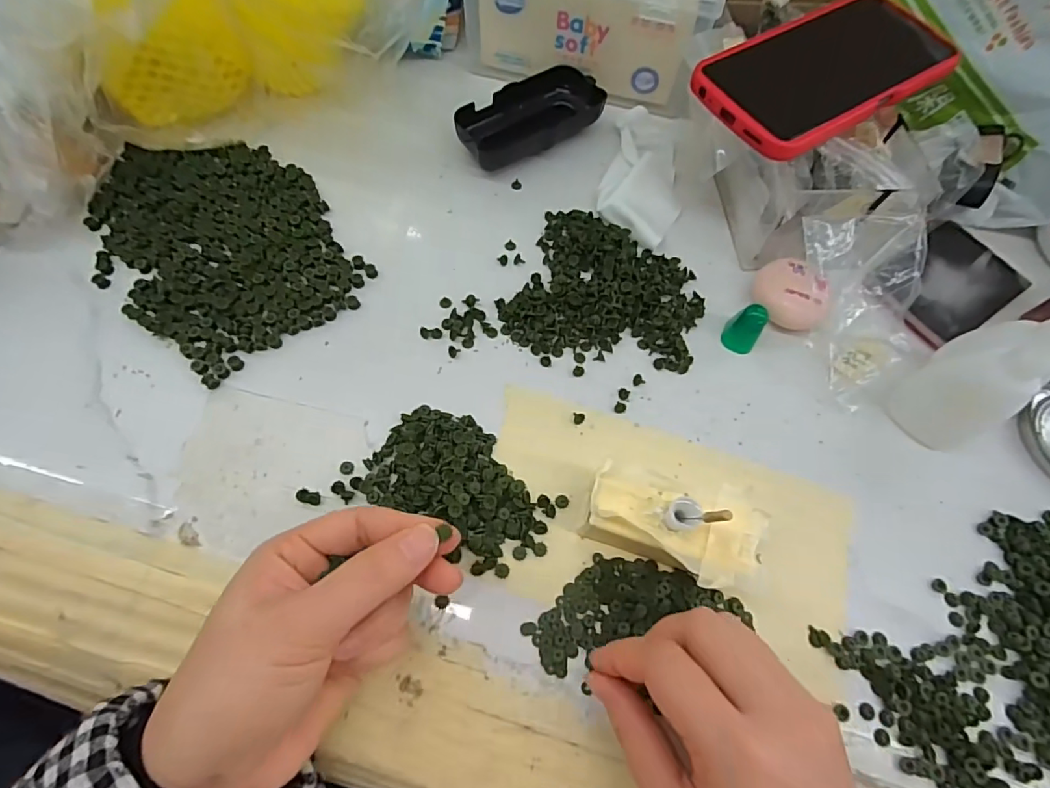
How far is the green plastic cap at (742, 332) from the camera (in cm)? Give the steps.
Edge pixels: (759, 303), (731, 351)
True size ≈ 3.3 cm
Size in pixels = √((759 − 731)² + (351 − 303)²) = 56 px
Focal length ≈ 520 px
Depth = focal length × true size ÷ size in pixels = 520 × 3.3 ÷ 56 = 30.6 cm
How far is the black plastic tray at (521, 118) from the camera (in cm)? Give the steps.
Edge pixels: (464, 146), (595, 81)
True size ≈ 10.7 cm
Size in pixels = √((595 − 464)² + (146 − 81)²) = 146 px
Depth = focal length × true size ÷ size in pixels = 520 × 10.7 ÷ 146 = 38.1 cm
